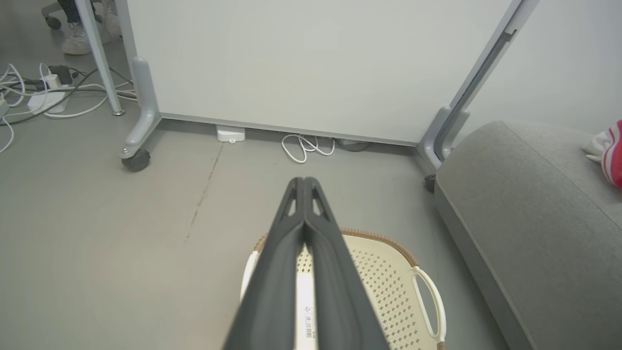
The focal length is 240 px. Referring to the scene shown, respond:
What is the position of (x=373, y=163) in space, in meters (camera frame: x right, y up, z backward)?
(0.238, 0.017, -0.887)

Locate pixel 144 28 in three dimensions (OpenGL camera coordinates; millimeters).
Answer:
(-418, 352, -579)

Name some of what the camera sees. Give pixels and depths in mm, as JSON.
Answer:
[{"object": "basket", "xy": [388, 272], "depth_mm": 454}]

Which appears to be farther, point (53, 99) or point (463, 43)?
point (53, 99)

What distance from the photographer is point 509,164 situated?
47.9 cm

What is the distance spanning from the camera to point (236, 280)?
0.488m

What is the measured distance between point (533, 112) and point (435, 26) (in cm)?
55.3

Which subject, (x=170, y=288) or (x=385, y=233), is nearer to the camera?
(x=170, y=288)

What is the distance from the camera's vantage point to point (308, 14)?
0.588 m

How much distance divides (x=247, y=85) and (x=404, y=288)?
2.122 feet

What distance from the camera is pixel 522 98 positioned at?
79.4 centimetres

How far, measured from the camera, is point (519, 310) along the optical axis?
403mm

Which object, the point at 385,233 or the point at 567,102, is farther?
the point at 567,102

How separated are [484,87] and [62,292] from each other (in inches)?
47.10

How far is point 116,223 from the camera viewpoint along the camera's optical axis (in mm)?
525

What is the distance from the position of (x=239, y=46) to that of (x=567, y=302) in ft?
2.750

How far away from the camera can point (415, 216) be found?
0.724 metres

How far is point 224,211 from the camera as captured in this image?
0.605 metres
